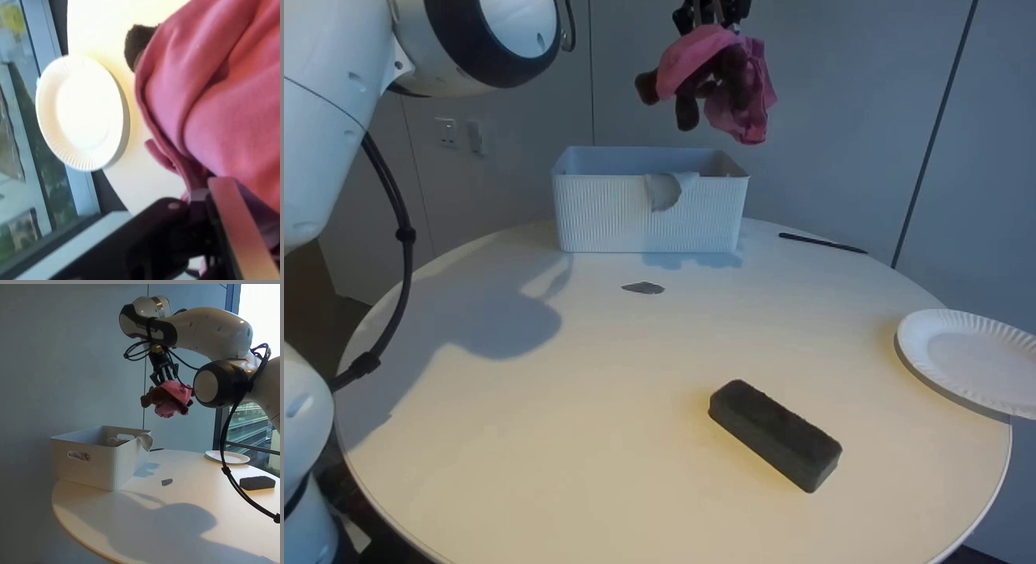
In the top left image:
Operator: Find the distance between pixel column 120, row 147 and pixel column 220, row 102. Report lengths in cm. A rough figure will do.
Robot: Somewhere around 52 cm.
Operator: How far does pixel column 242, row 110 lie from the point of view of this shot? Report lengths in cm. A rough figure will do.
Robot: I'd say 11 cm.
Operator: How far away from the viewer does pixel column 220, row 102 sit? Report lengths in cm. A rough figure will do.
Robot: Somewhere near 12 cm.
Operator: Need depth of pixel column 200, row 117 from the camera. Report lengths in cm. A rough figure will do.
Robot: Maybe 12 cm.
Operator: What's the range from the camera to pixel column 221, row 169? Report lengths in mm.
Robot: 120 mm.
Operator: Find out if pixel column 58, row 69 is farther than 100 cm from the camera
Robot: no
